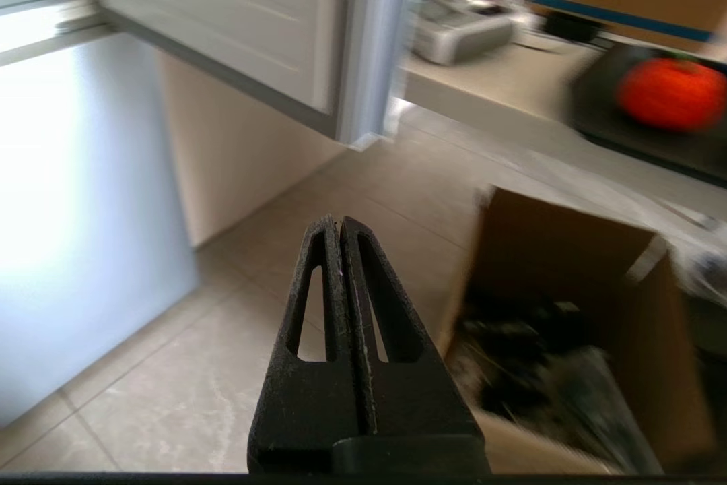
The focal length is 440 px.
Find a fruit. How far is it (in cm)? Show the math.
Pixel: (672, 91)
Endpoints: (667, 129), (677, 58)
Size in the image = sqrt((677 - 667)^2 + (129 - 58)^2) = 72 px
Physical size ≈ 7.6 cm
Depth = focal length * physical size / size in the image = 440 * 7.6 / 72 = 46.4 cm
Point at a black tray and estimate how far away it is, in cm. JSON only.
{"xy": [693, 153], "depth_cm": 44.1}
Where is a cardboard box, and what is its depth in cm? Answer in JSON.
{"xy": [555, 253], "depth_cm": 113.0}
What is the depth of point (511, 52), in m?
0.601
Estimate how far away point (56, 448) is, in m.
1.022
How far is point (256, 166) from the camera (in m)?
1.377
